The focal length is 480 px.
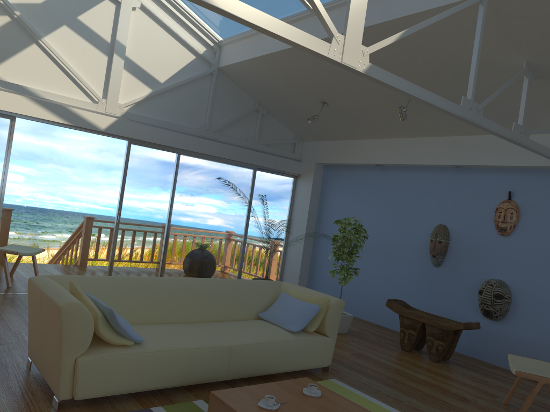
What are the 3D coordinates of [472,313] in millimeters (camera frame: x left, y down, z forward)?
(-2301, 1246, 5538)

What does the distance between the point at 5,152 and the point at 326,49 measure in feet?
13.7

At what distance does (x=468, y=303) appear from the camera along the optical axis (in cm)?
560

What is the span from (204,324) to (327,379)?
1144 mm

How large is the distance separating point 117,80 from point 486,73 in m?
4.19

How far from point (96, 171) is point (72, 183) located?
25.0 inches

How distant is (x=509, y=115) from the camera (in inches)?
195

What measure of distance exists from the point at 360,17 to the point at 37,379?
122 inches

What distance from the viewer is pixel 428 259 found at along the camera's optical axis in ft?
19.9

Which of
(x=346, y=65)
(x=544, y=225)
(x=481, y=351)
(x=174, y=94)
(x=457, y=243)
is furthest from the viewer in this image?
(x=174, y=94)

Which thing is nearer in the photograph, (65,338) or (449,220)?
(65,338)

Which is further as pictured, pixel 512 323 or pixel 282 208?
pixel 282 208

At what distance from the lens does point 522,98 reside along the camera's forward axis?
13.8ft

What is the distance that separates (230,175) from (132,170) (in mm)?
1507

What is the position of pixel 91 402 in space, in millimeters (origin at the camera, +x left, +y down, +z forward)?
(1145, 1222, 2964)

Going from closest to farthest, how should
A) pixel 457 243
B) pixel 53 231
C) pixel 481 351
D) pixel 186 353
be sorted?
pixel 186 353 → pixel 481 351 → pixel 457 243 → pixel 53 231

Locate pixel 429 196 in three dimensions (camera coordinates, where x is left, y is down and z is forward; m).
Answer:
(-2.00, -0.13, 6.16)

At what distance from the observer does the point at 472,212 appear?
568 cm

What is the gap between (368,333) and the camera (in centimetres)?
593

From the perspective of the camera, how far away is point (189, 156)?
261 inches

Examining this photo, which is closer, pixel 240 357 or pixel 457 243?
pixel 240 357

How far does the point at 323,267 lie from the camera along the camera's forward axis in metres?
7.48

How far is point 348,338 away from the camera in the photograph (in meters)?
5.51
